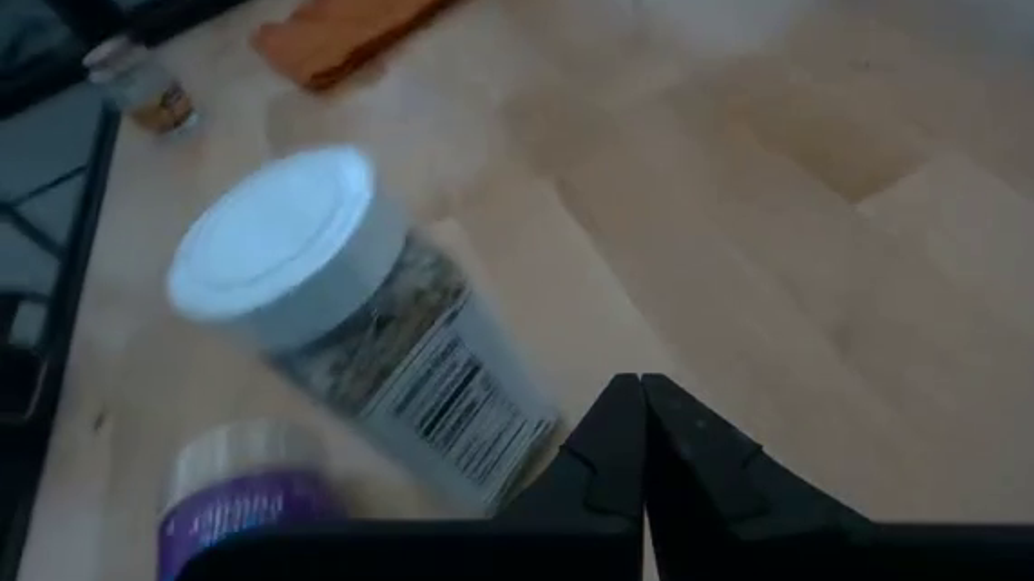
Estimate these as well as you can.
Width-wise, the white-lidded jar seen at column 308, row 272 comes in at 40 millimetres.
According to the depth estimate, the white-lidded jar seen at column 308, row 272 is 103 millimetres from the camera.
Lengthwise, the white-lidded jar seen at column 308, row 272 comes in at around 111 millimetres.
